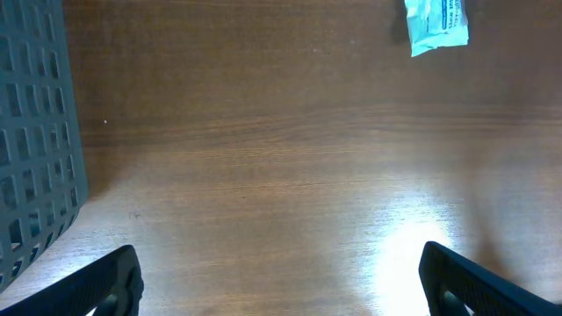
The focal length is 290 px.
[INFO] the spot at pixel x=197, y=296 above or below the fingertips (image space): Below.
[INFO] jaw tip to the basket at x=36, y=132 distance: 30cm.
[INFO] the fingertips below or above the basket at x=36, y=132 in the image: Below.
